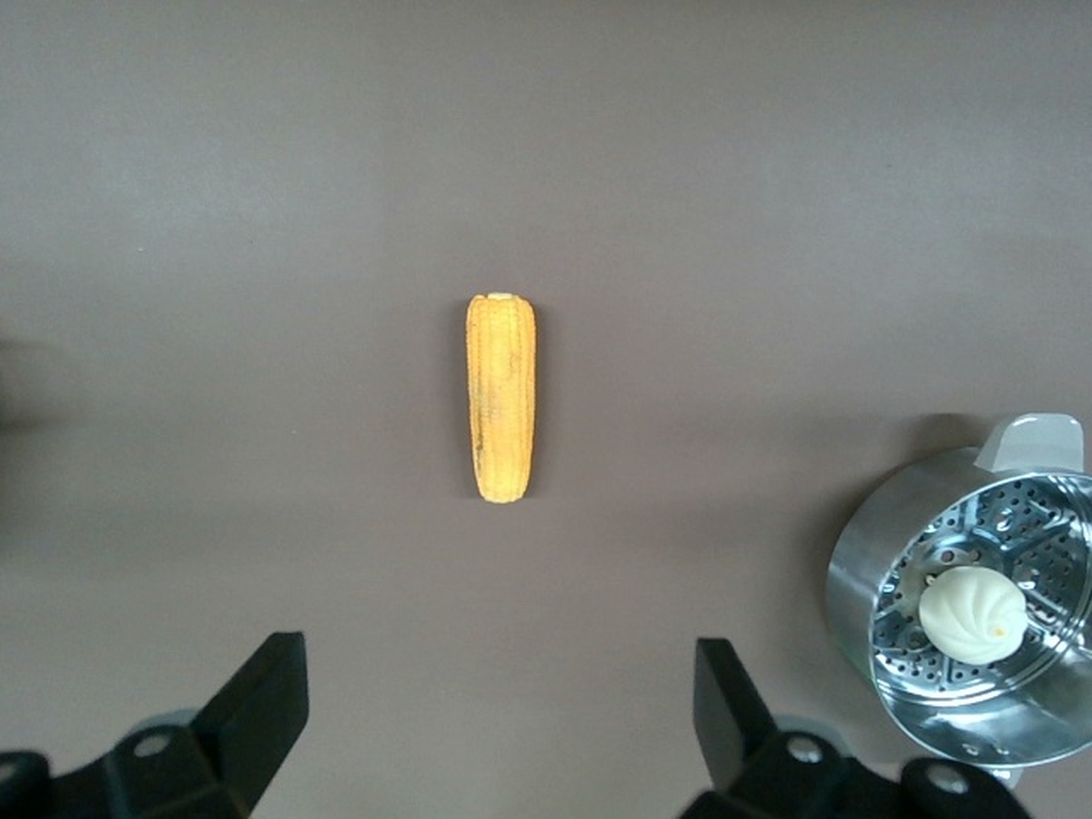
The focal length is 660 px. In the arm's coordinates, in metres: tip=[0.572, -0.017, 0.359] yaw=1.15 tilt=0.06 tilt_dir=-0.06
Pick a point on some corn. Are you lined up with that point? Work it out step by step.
Corn: at (499, 316)
Spot straight below the gripper: (522, 420)
Error right in the picture: about -0.015 m
Error up in the picture: about 0.074 m
Picture right, in the arm's axes = (cos(yaw), sin(yaw)) = (cos(1.15), sin(1.15)) = (0.408, 0.913)
Picture up, in the arm's axes = (-sin(yaw), cos(yaw)) = (-0.913, 0.408)
Move = error right * picture right + error up * picture up = -0.015 * (0.408, 0.913) + 0.074 * (-0.913, 0.408) = (-0.074, 0.016) m
Goal = tip + move = (0.572, -0.017) + (-0.074, 0.016) = (0.498, -0.001) m
Distance to move = sqrt((-0.074)^2 + 0.016^2) = 0.076 m
Lined up (within 0.02 m)? 0.076 >= 0.02, so no
